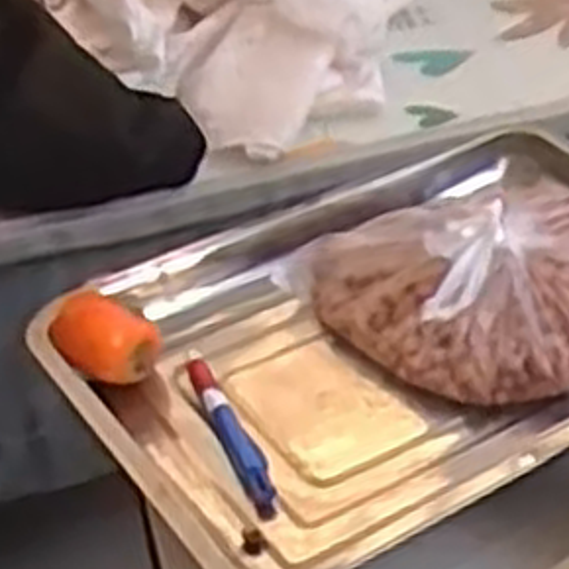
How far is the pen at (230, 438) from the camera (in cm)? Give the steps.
Edges: (193, 357), (276, 514)
Real size across the line of sight ≈ 9.7 cm
Size in the image = √((276 - 193)² + (514 - 357)²) = 178 px
Focal length ≈ 1370 px
Depth = focal length · real size / size in the image = 1370 · 9.7 / 178 = 74.7 cm
